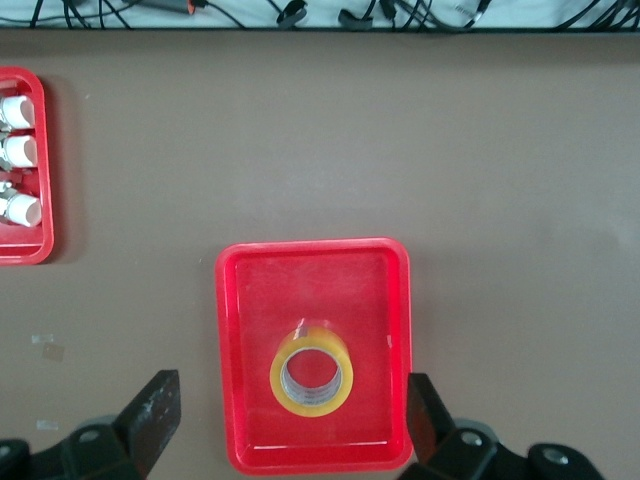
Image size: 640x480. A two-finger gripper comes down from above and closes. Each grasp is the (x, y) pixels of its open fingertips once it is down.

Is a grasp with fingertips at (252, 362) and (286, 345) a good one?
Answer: No

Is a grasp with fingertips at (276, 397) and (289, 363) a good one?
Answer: No

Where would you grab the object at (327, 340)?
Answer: [[266, 364], [294, 366]]

